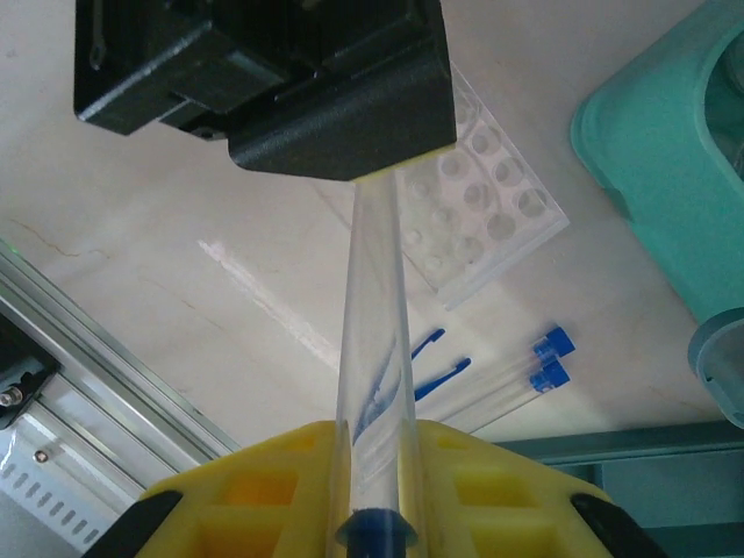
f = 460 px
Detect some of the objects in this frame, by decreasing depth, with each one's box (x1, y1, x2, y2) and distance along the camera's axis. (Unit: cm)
1. teal plastic tray: [499, 422, 744, 558], 28.4 cm
2. clear plastic well plate: [394, 69, 568, 308], 25.7 cm
3. teal plastic container: [571, 0, 744, 322], 15.4 cm

